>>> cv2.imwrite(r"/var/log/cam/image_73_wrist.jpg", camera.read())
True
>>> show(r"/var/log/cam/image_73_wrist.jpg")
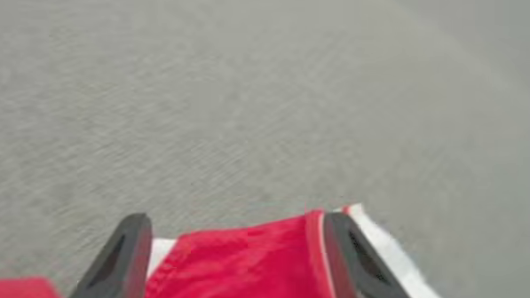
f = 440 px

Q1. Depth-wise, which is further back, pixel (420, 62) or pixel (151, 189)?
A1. It would be pixel (420, 62).

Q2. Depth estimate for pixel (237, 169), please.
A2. 22.6 cm.

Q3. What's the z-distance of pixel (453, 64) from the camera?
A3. Roughly 41.8 cm from the viewpoint.

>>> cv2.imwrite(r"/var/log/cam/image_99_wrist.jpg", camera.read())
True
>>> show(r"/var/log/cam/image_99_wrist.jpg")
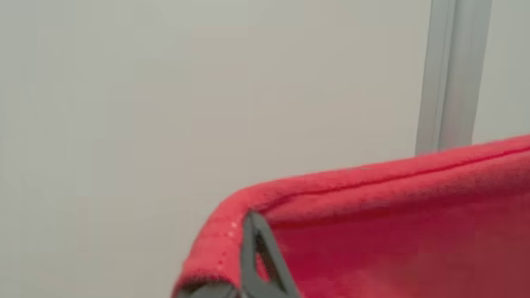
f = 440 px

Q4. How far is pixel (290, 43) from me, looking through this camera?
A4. Maybe 38.0 cm.

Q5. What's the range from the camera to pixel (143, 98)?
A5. Pixel (143, 98) sits about 36.8 cm away.

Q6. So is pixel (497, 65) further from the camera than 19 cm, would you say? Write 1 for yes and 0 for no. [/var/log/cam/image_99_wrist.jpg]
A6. 1

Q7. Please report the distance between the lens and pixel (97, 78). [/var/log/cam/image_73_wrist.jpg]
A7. That's 23.4 cm.

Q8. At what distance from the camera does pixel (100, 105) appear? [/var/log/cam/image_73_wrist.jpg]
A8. Looks like 22.1 cm.

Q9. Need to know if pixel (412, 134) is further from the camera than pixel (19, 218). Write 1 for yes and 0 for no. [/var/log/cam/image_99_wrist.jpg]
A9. 1

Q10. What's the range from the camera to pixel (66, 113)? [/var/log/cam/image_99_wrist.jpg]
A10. About 35.7 cm from the camera.

